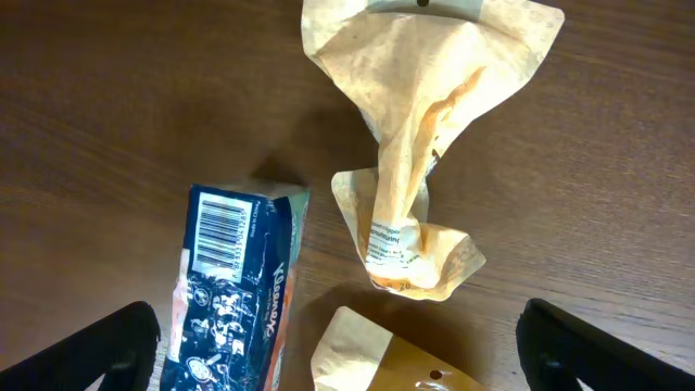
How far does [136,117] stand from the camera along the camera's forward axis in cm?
27.4

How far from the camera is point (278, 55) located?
0.25 m

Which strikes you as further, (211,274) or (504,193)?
(504,193)

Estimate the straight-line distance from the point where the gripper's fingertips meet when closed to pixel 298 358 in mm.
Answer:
202

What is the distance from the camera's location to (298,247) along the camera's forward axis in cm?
25.0

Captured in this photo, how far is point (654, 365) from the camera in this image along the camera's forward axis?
61mm

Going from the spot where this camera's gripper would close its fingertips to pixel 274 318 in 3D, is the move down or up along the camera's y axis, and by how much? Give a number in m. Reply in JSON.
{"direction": "down", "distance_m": 0.040}

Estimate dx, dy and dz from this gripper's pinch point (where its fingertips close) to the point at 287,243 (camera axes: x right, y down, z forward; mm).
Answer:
(-36, -5, 116)

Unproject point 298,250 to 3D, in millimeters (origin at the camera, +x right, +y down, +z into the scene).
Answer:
(-36, 39, 253)

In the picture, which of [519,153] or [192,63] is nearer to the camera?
[519,153]

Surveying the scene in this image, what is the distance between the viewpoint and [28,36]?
0.927 ft

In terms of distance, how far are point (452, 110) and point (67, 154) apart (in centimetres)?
30.2

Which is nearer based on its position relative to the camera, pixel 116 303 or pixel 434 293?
pixel 434 293

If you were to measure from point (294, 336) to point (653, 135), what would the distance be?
0.28 meters

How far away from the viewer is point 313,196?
0.26 meters

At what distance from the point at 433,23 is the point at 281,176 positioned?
142mm

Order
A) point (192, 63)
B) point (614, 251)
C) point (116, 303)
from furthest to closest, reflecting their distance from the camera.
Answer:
point (116, 303), point (192, 63), point (614, 251)

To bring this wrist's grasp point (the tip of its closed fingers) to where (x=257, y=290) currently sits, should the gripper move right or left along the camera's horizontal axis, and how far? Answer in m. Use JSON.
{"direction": "left", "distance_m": 0.049}

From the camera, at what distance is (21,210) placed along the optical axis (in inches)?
11.67

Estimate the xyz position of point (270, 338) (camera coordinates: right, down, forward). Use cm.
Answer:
(-4.7, 8.6, 21.3)

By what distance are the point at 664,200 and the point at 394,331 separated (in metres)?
0.20

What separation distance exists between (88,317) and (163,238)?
0.335 ft

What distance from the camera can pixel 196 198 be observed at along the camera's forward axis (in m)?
0.19

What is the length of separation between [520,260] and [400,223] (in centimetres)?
11.1

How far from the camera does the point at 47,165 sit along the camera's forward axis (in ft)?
0.95

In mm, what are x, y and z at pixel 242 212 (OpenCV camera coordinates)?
(-57, 9, 189)

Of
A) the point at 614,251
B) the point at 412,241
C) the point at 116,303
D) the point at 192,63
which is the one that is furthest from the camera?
the point at 116,303
